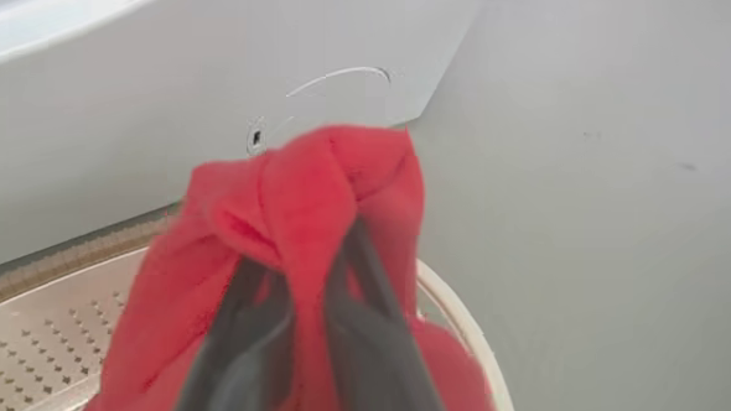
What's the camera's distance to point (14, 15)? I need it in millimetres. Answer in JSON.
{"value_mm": 249}

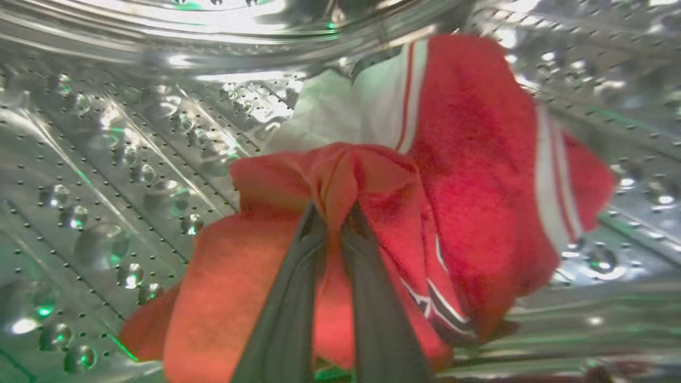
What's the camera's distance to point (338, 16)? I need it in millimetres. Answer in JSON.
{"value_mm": 233}

